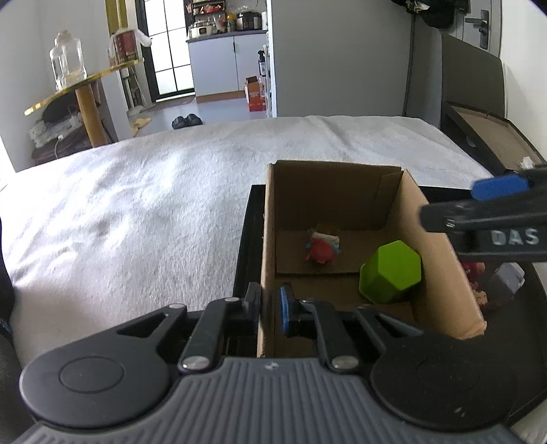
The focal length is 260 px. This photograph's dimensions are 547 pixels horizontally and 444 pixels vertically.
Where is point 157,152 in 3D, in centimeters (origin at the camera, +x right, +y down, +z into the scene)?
(-27.6, -18.5, 56.8)

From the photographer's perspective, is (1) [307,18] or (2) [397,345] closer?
(2) [397,345]

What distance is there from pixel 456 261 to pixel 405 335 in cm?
12.7

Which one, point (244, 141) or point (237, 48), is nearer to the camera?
point (244, 141)

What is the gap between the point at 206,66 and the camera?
2.182m

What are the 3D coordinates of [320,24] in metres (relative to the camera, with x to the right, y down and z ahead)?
(0.300, -1.188, 1.116)

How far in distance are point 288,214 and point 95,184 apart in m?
0.473

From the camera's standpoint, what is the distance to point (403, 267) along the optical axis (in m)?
0.205

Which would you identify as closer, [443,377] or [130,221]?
[443,377]

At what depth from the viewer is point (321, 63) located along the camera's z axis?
4.248 ft

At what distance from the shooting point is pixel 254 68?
7.326 ft

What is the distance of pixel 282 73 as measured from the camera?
1.337 meters

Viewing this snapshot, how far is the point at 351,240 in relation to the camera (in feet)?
0.954

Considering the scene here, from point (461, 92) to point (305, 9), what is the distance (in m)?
1.012

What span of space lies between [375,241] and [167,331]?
0.267m

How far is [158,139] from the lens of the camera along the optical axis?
62.7cm

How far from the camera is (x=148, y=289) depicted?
264mm

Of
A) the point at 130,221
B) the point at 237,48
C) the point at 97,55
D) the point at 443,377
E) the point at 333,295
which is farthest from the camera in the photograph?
the point at 237,48

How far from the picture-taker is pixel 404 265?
206 millimetres

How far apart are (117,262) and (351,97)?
1.634 meters

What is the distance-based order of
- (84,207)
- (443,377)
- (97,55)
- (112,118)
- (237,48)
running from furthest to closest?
1. (237,48)
2. (112,118)
3. (97,55)
4. (84,207)
5. (443,377)

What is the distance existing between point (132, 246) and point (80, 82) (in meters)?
0.691

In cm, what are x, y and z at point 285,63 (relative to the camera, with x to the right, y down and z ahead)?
(9.3, -98.0, 128.9)
